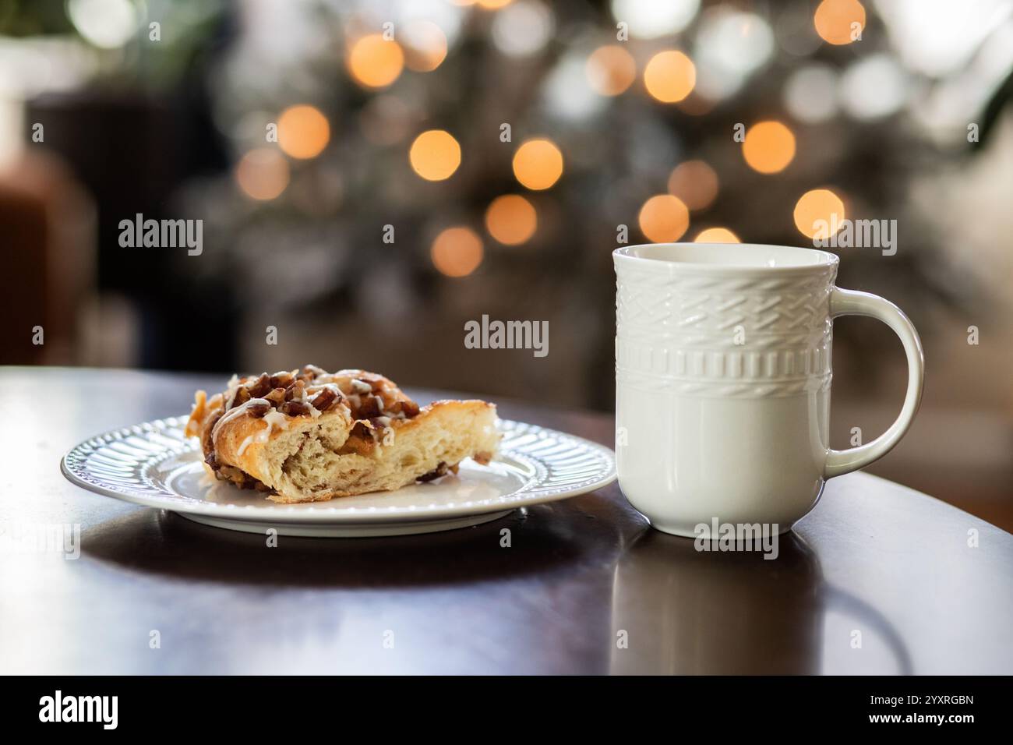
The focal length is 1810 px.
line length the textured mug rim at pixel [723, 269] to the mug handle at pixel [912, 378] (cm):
9.2
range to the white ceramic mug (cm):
67.9
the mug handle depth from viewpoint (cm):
70.2
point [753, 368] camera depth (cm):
67.9
